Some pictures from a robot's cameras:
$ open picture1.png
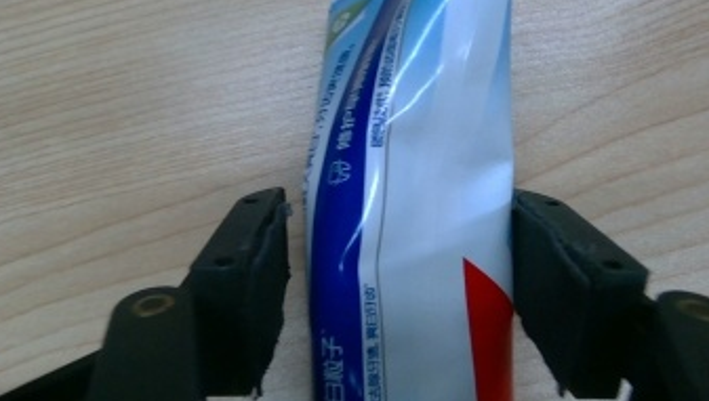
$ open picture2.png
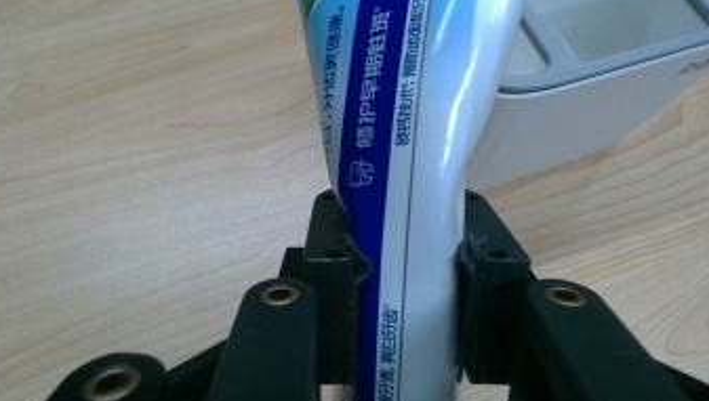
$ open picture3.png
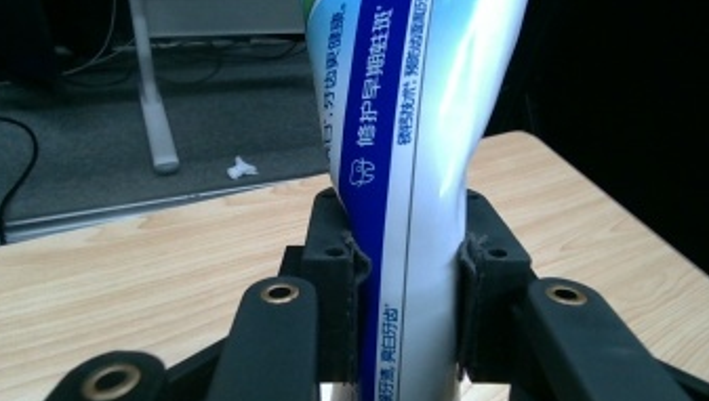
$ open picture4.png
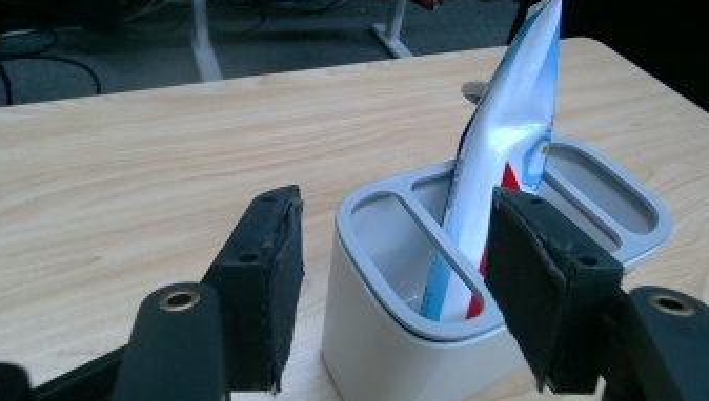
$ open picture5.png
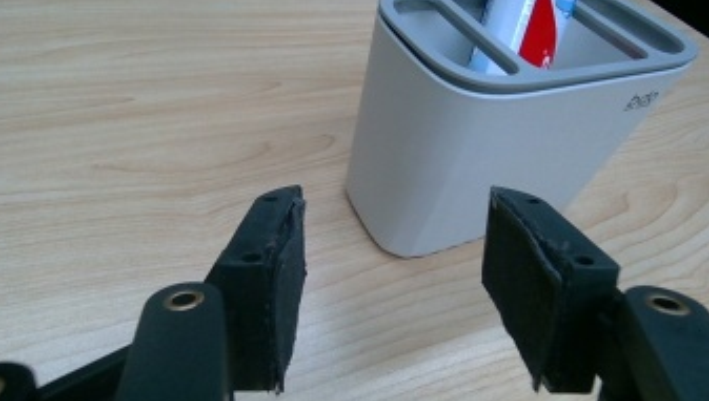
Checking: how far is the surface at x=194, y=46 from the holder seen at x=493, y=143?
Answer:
Approximately 0.250 metres
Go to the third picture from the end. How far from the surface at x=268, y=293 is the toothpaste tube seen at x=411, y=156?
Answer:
Approximately 0.034 metres
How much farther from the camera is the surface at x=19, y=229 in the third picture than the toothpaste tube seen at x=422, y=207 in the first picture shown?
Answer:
1.044 metres
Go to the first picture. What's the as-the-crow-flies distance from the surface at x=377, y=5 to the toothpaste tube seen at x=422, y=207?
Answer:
Approximately 0.045 metres
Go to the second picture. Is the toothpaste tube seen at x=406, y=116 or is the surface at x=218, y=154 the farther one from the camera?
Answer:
The surface at x=218, y=154
